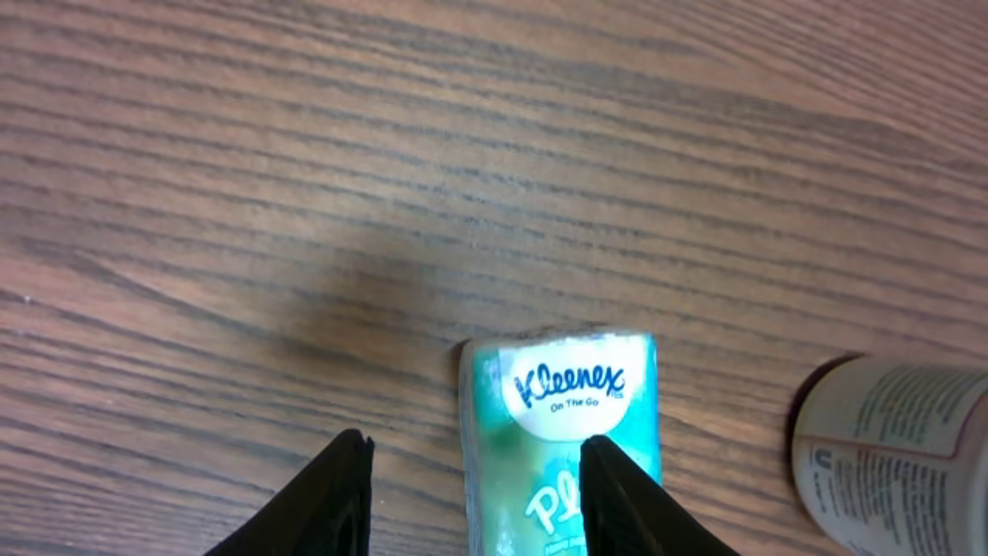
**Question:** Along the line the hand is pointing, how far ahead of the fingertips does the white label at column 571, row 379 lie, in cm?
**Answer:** 3.3

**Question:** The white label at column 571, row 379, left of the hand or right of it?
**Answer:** right

